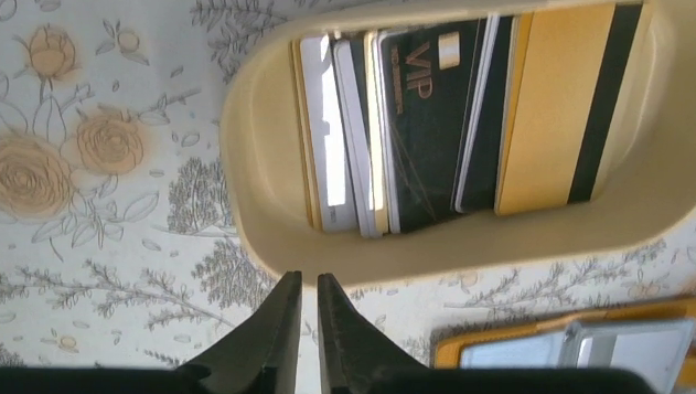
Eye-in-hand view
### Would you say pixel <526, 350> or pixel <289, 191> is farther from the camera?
pixel <526, 350>

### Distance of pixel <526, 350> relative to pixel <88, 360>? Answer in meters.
0.242 metres

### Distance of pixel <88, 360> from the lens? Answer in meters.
0.242 metres

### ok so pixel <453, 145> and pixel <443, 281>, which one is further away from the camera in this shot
pixel <443, 281>

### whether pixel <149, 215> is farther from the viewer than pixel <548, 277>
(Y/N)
N

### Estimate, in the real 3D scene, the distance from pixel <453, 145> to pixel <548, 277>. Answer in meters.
0.110 metres

